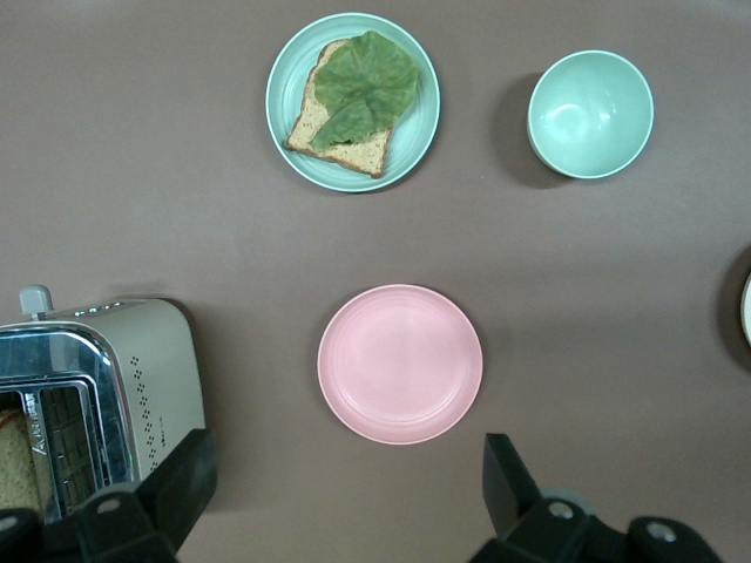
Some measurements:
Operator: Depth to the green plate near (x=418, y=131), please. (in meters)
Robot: That's 0.529 meters.
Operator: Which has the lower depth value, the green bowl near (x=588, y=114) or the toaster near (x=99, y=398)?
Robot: The toaster is the nearer one.
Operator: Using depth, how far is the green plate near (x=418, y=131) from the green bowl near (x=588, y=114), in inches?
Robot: Roughly 7.8 inches in a straight line.
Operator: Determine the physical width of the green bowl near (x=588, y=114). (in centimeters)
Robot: That'd be about 13.1 centimeters.
